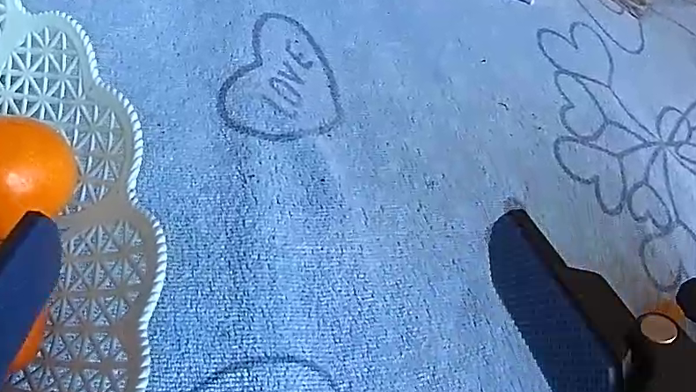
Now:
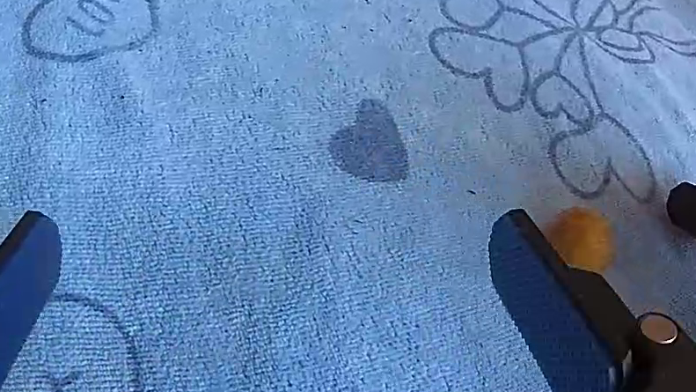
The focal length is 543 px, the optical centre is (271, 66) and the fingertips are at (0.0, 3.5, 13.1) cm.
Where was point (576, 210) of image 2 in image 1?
[658, 302]
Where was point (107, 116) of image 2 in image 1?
[310, 197]
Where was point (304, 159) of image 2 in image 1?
[468, 246]
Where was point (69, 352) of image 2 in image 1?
out of view
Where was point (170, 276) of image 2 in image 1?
[372, 341]
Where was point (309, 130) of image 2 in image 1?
[470, 221]
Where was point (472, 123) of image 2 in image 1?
[586, 224]
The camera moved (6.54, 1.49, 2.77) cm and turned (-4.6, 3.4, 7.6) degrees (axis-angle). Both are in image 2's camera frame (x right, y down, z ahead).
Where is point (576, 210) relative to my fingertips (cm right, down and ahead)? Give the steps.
In image 1: (658, 302)
Lens distortion: too large to triangulate
Depth ≈ 16.2 cm
Right of the camera ≈ 10.6 cm
Down from the camera ≈ 5.0 cm
From the fingertips = (right, down, depth) - fingertips = (10.6, 5.0, 16.2) - (0.0, 3.5, 13.1) = (10.6, 1.5, 3.1) cm
Between the fingers? no
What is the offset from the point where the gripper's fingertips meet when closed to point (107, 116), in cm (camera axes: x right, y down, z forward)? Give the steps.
In image 1: (310, 197)
Lens distortion: small
Corrected for the turn = (310, 197) rotated by (4.6, -3.4, -7.6) degrees = (291, 147)
Disparity in x = 291 - 107 = 184 px
Pixels from centre = 291 - 271 = 20 px
Depth = (focal length · move right - pixels from centre · move ahead) / disparity = (543 · 6.54 - 20 · 2.77) / 184 = (3551.22 - 55.4) / 184 = 3495.82 / 184 = 19.0 cm
Right of the camera ≈ -5.9 cm
Down from the camera ≈ 1.8 cm
From the fingertips = (right, down, depth) - fingertips = (-5.9, 1.8, 19.0) - (0.0, 3.5, 13.1) = (-5.9, -1.7, 5.9) cm
Between the fingers? no
